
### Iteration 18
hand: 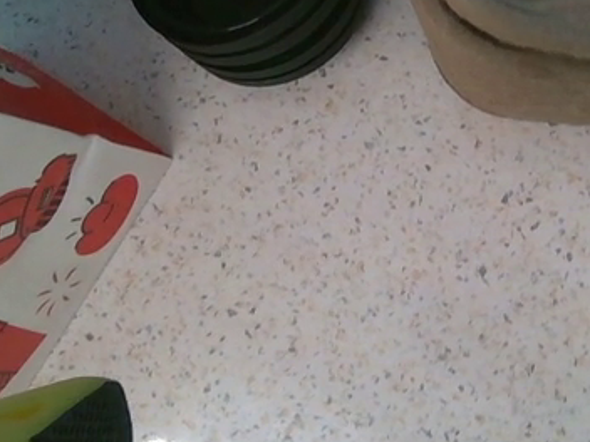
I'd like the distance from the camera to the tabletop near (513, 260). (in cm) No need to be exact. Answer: The distance between the camera and the tabletop near (513, 260) comes out to 26 centimeters.
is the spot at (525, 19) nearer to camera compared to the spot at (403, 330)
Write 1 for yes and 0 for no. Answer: 1
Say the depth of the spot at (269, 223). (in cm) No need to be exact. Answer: From where the picture was taken, the spot at (269, 223) is about 30 centimeters away.

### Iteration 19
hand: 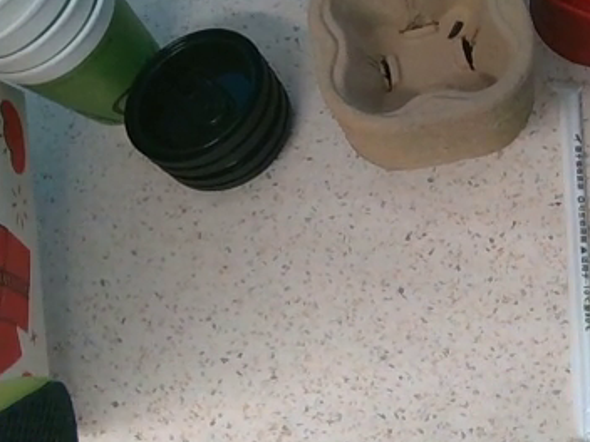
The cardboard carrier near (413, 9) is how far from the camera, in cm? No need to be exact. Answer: From the viewpoint of this photo, the cardboard carrier near (413, 9) is 34 centimeters away.
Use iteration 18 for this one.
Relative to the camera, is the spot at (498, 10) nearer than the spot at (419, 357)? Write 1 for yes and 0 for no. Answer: 1
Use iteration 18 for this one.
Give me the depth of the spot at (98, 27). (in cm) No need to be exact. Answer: Along the camera's viewing axis, the spot at (98, 27) is 33 centimeters out.
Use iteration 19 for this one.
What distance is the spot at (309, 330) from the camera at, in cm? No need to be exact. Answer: Relative to the camera, the spot at (309, 330) sits at a depth of 39 centimeters.
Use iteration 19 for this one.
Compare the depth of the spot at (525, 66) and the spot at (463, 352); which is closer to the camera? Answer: Between the spot at (525, 66) and the spot at (463, 352), the one closer to the camera is the spot at (525, 66).
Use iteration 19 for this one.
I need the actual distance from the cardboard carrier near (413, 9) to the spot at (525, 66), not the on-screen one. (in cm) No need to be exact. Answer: The Euclidean distance from the cardboard carrier near (413, 9) to the spot at (525, 66) measures 8 centimeters.
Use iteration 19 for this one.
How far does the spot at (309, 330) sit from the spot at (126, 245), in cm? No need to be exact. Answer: Straight-line distance, the spot at (126, 245) to the spot at (309, 330): 13 centimeters.
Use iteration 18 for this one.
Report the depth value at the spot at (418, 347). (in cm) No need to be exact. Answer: The estimated depth of the spot at (418, 347) from the camera is 27 centimeters.
